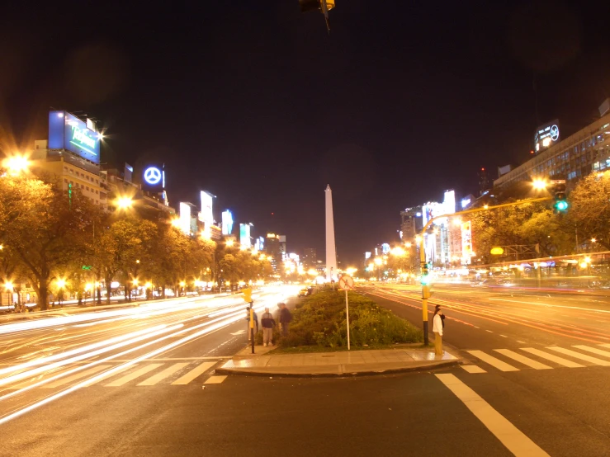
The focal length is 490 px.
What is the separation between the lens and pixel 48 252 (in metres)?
49.7

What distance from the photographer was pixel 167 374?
47.6 feet

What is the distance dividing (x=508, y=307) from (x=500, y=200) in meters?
40.1

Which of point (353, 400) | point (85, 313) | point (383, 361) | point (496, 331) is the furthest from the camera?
point (85, 313)

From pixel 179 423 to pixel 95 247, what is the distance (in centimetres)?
4613

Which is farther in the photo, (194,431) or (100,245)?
(100,245)

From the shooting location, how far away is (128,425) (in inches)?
350

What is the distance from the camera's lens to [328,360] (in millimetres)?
15484

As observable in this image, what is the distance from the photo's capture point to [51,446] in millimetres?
7734

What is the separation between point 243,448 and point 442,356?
359 inches

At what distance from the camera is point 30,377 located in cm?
1462

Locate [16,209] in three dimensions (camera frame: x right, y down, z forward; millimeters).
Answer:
(-22468, -1449, 38156)

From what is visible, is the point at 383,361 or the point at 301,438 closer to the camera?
the point at 301,438

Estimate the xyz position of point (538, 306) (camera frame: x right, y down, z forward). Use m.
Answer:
(18.07, 6.03, 37.84)

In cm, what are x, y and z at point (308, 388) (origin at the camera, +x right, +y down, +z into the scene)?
(8, 388, 1182)

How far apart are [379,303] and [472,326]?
66.6 ft

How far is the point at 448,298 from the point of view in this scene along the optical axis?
181ft

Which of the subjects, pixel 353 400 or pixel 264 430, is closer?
pixel 264 430

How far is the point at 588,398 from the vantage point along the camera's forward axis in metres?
9.73

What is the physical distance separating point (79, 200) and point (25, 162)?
63.0ft

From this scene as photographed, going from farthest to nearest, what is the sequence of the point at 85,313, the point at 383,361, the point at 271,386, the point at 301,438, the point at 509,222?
the point at 509,222 → the point at 85,313 → the point at 383,361 → the point at 271,386 → the point at 301,438

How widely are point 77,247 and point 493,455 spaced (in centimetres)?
4995

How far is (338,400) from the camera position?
1041cm
